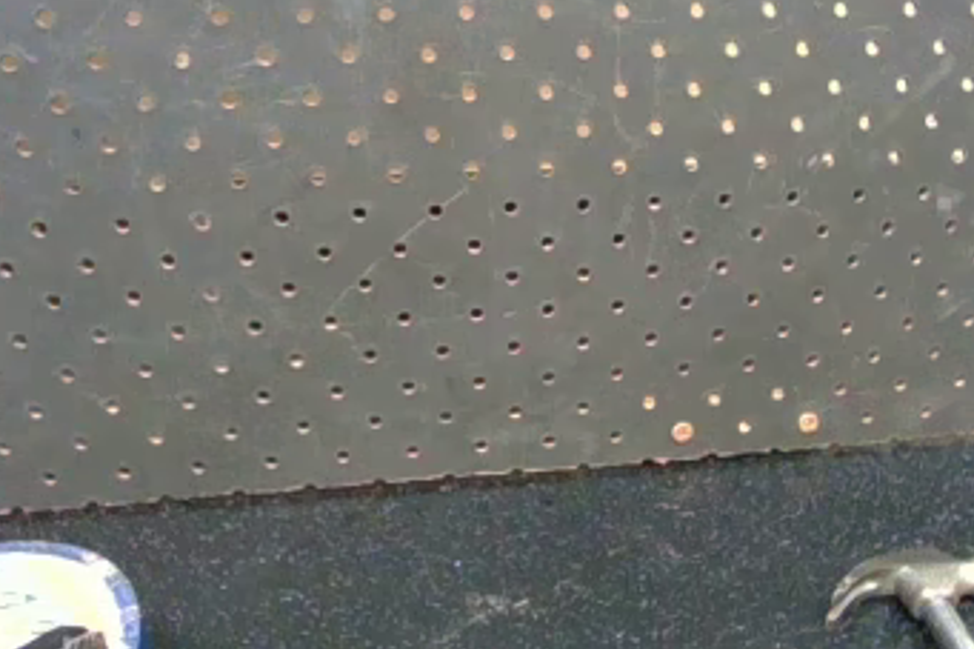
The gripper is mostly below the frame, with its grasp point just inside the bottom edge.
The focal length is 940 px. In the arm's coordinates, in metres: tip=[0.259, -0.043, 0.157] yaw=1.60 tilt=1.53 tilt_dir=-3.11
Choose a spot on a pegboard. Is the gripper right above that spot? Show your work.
Pegboard: pixel (329, 158)
Where the gripper would land: below the picture
Offset right in the picture ≈ -0.075 m
Offset up in the picture ≈ 0.224 m
Picture right, in the arm's axes = (cos(yaw), sin(yaw)) = (cos(1.60), sin(1.60)) = (-0.029, 1.000)
Picture up, in the arm's axes = (-sin(yaw), cos(yaw)) = (-1.000, -0.029)
Move = offset right × picture right + offset up × picture up = -0.075 × (-0.029, 1.000) + 0.224 × (-1.000, -0.029) = (-0.222, -0.081) m
Goal = tip + move = (0.259, -0.043) + (-0.222, -0.081) = (0.037, -0.124) m
Length of the move = √((-0.222)² + (-0.081)²) = 0.236 m
Lined up (within 0.02 m)? 0.236 ≥ 0.02, so no
